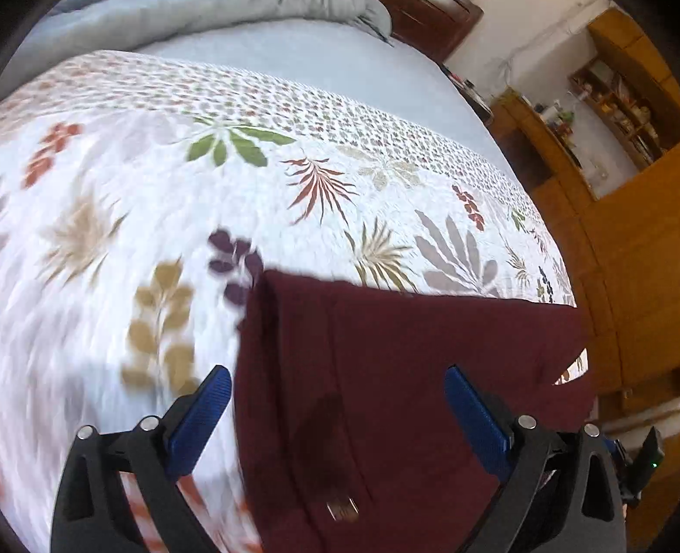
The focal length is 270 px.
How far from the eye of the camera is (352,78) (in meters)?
0.460

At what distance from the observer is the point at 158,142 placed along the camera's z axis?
0.626 ft

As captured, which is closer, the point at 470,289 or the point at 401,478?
the point at 401,478

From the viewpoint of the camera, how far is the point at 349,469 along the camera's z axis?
139 mm

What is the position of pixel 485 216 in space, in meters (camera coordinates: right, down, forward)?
(0.254, -0.108, 0.409)

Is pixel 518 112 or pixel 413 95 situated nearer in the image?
pixel 413 95

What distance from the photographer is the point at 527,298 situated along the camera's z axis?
37.3cm

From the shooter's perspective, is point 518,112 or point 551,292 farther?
point 518,112

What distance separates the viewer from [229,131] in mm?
246

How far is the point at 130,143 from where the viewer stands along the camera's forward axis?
0.566 ft

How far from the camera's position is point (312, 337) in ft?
0.540

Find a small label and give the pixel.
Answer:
[342,509]

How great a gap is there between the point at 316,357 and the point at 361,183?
21.8 centimetres

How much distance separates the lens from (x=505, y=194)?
53.3cm

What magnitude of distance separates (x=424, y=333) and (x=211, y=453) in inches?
7.00

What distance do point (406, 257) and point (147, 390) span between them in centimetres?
26.1

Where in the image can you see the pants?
(403, 385)

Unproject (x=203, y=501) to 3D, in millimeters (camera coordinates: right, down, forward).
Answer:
(-79, 129, 97)

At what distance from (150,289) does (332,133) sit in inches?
11.80
